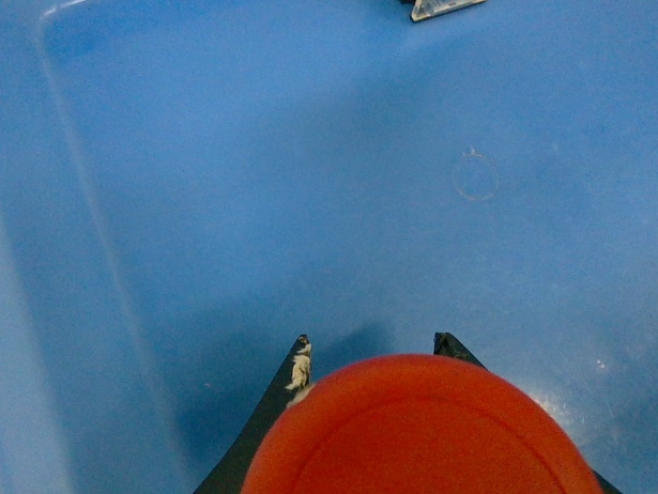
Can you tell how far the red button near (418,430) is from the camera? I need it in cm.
5.9
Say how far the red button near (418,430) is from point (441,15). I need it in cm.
14.2
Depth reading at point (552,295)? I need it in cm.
12.5
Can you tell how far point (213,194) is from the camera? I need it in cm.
12.7
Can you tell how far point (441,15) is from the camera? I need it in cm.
15.0
